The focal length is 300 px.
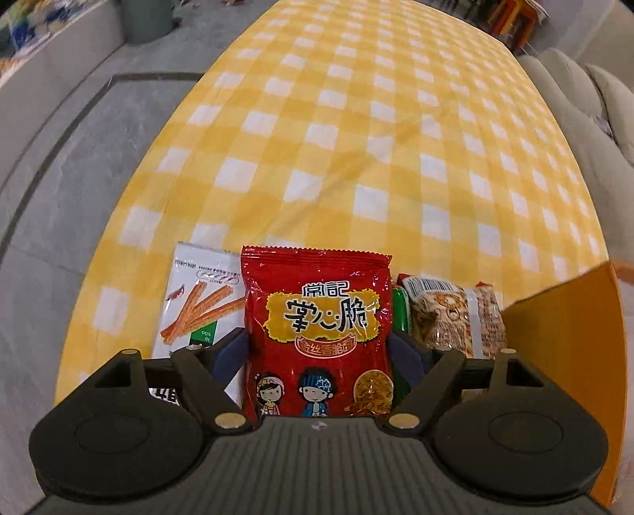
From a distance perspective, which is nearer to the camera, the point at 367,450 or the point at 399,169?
the point at 367,450

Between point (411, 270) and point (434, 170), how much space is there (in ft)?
0.354

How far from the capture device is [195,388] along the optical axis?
2.78 inches

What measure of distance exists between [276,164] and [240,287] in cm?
10.5

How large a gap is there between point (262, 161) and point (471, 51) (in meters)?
0.538

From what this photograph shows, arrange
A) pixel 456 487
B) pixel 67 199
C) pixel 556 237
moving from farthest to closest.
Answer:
pixel 67 199, pixel 556 237, pixel 456 487

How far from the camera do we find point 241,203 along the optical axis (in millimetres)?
203

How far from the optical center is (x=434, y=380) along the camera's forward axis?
2.97 inches

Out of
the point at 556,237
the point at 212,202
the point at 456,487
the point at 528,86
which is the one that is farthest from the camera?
the point at 528,86

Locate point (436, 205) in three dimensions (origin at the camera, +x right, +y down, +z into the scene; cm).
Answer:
(10.0, -4.9, 23.1)

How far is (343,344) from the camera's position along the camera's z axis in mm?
137

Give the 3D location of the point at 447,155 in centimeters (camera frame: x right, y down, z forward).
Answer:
(13.0, -10.8, 26.0)

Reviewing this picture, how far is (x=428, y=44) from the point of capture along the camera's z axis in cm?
38.2

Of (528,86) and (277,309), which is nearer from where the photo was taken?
(277,309)

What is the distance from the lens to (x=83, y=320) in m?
0.152

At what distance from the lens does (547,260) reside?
0.774ft

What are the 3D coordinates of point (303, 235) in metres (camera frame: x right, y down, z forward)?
(-0.010, -0.020, 0.201)

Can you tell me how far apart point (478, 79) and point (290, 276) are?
46.6 cm

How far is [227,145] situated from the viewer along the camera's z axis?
22.1 cm

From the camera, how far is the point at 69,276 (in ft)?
1.702

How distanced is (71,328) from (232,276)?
128mm

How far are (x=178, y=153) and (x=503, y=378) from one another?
0.254 meters
